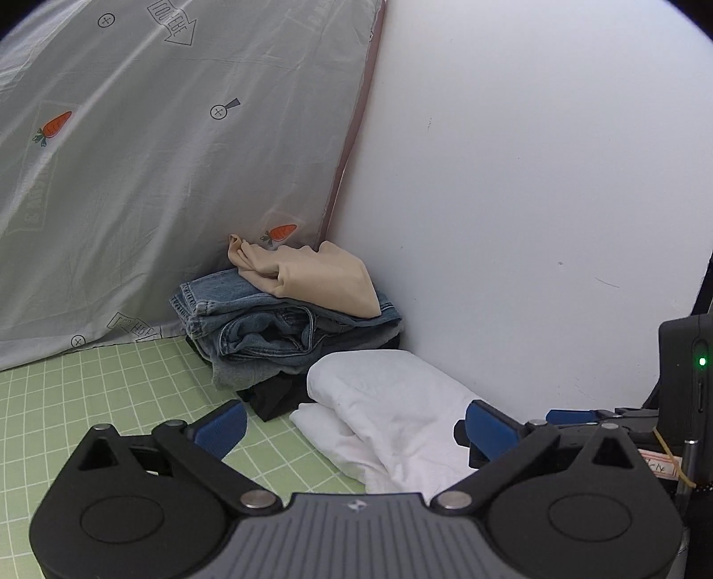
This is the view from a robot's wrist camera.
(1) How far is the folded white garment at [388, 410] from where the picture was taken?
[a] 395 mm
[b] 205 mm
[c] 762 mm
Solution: a
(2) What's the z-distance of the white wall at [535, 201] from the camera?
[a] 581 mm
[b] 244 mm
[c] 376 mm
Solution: c
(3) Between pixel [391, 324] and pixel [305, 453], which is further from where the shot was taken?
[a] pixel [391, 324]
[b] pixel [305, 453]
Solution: a
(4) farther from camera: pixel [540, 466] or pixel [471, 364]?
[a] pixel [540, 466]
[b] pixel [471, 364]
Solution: b
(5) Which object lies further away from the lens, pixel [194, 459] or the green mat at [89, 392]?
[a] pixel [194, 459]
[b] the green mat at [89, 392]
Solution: b
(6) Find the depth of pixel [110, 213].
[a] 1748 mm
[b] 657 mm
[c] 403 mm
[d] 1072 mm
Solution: c
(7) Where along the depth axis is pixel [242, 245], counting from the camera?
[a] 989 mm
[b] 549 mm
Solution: b
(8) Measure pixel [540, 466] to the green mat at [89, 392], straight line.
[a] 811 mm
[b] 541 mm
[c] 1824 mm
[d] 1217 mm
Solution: b
